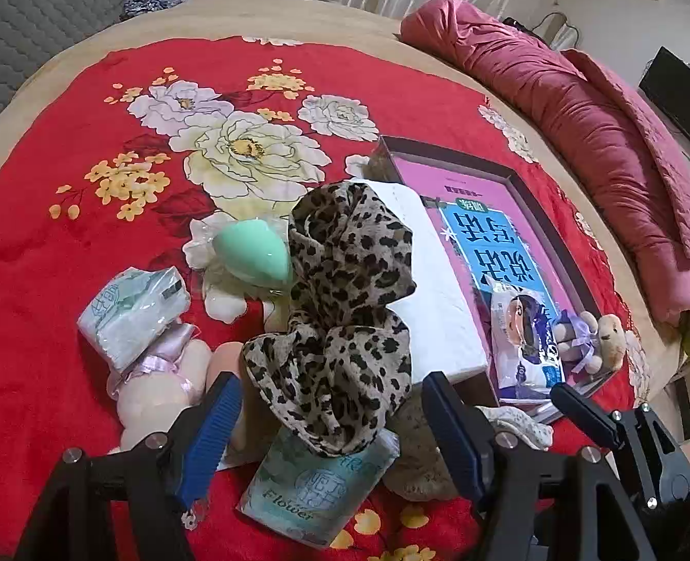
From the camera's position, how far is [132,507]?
0.140ft

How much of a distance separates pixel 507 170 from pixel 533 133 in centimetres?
50.1

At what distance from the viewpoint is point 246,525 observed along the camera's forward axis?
0.415ft

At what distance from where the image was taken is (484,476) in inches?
2.45

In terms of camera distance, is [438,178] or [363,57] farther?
[363,57]

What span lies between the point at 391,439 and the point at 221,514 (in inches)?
4.03

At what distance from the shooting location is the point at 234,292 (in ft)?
0.654

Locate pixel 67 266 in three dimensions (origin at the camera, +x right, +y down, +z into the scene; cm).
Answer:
(-20.8, -1.3, 16.9)

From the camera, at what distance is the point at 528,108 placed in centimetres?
73.8

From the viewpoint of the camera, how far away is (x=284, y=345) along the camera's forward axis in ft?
0.402

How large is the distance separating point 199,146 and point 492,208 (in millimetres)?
342

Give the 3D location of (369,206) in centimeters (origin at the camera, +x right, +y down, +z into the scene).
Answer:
(1.0, -3.0, 12.5)

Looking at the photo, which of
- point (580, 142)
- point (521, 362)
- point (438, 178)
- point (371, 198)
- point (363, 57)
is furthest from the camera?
point (580, 142)

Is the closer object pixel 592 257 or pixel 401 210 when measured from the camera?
pixel 401 210

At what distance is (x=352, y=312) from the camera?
117 millimetres

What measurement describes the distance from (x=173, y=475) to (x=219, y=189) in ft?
0.792

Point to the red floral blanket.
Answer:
(29, 294)

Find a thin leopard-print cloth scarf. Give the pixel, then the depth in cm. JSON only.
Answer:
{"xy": [347, 294], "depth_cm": 11.9}

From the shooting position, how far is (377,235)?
11.7 centimetres
